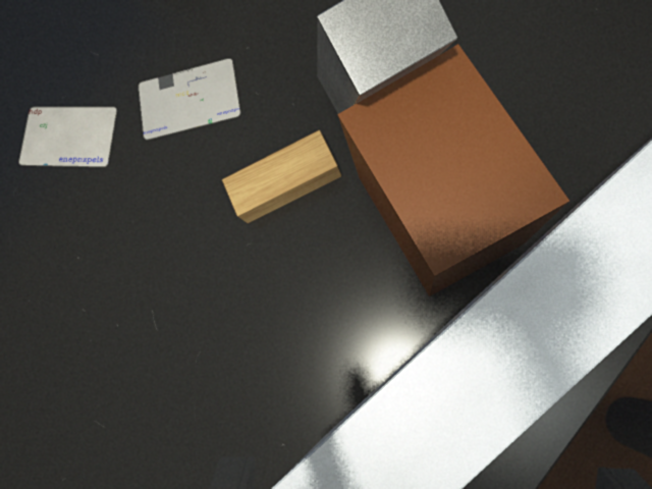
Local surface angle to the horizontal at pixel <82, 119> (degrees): 0
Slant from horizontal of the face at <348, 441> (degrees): 0
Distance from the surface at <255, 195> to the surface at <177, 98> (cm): 12.7
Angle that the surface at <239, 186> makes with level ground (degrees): 0
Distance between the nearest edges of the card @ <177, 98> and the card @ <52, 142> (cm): 2.3
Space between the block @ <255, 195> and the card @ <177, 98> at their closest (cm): 5.6
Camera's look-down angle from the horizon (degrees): 75
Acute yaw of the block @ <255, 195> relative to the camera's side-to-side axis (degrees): 25
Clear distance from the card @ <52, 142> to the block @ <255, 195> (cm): 11.7
